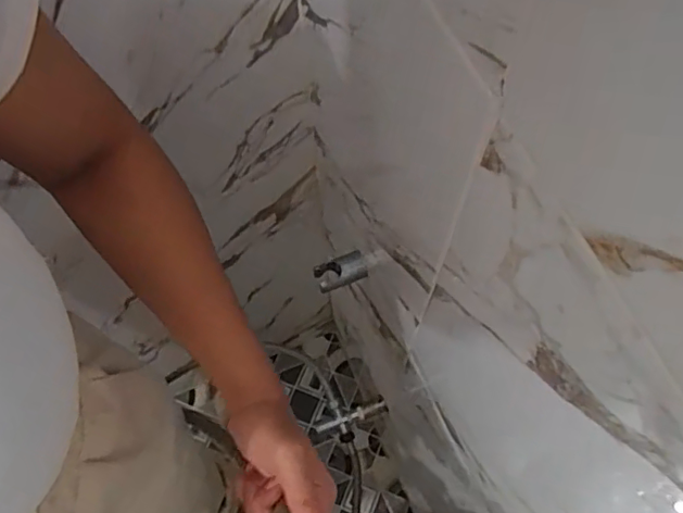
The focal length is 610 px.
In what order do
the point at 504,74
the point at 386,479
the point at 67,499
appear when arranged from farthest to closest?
1. the point at 386,479
2. the point at 67,499
3. the point at 504,74

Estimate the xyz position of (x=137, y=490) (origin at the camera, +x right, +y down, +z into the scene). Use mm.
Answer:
(-148, 170, 441)

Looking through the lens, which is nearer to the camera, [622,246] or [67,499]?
[622,246]

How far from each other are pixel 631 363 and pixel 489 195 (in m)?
0.100

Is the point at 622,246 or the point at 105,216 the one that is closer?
the point at 622,246

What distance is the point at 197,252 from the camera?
39.4 centimetres

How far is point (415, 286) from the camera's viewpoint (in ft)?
1.628

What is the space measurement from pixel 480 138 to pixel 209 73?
0.320 m

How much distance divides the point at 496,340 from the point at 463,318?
4.3cm

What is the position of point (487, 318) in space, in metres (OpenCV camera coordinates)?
(0.086, 0.037, 0.363)

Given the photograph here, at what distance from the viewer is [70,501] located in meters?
0.360

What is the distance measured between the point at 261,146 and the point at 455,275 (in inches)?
12.85

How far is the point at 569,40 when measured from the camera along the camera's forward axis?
7.98 inches

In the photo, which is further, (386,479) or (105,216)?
(386,479)

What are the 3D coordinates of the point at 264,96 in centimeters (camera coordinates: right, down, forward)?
(-8.1, -16.8, 65.1)

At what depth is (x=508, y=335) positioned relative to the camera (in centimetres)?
33.8

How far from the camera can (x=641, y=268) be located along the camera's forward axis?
20.2 cm

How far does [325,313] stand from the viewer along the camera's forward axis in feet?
3.838

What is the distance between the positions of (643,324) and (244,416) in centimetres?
25.3

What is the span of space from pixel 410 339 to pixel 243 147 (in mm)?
261

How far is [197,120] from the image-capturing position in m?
0.697

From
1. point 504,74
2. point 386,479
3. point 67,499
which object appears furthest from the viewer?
point 386,479

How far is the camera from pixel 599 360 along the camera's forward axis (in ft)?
0.827
